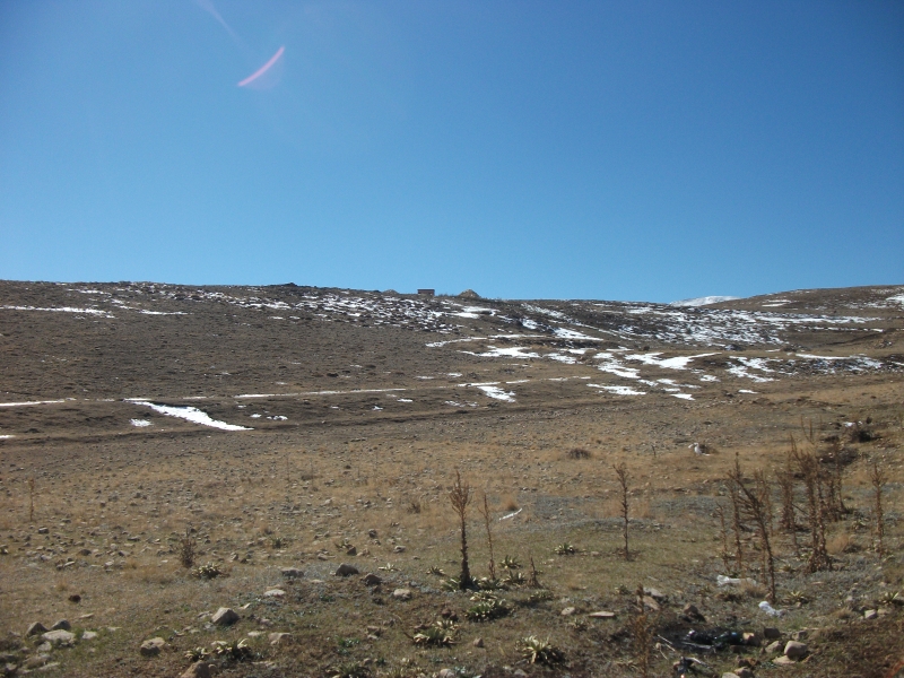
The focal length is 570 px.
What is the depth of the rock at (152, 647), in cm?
660.2
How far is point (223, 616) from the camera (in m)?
7.28
